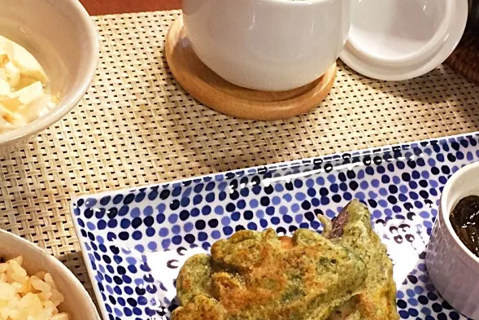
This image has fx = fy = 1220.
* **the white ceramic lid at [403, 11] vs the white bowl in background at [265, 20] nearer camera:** white bowl in background
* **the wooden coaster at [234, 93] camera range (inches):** 24
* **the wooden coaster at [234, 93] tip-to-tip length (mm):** 77
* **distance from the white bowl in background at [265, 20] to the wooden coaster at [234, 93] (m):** 0.06
